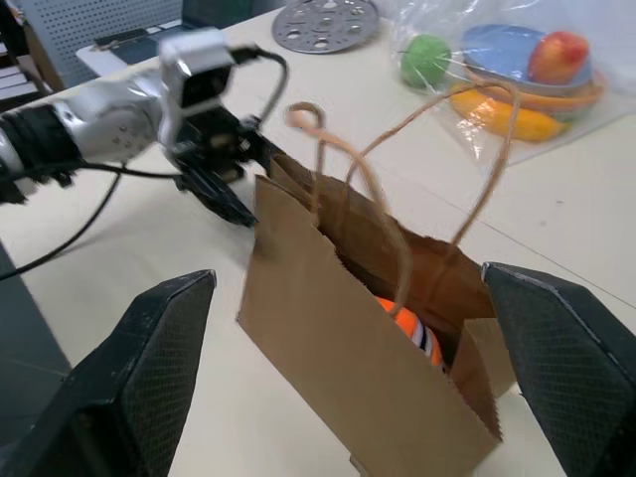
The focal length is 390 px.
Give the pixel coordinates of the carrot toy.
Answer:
(406, 326)

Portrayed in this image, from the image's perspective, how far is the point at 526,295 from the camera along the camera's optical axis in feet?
0.273

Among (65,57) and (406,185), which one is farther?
(65,57)

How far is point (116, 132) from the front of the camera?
310mm

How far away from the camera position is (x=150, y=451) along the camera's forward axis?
6.4 cm

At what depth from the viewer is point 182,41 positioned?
0.251 m

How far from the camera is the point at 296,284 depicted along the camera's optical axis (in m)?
0.256

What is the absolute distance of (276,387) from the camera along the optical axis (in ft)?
1.003

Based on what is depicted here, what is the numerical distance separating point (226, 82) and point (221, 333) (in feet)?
0.663

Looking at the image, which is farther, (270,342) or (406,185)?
(406,185)

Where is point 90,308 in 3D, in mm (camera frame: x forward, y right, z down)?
(354, -202, 64)

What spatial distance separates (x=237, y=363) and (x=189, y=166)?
6.33 inches

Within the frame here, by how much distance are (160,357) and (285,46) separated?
75.3 cm

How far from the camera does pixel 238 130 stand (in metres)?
0.302

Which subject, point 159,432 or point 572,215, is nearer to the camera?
point 159,432

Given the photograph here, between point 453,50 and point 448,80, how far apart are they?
0.181ft

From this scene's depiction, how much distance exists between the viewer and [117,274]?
1.235ft

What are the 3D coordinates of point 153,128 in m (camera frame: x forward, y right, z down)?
(0.323, -0.132, -0.091)
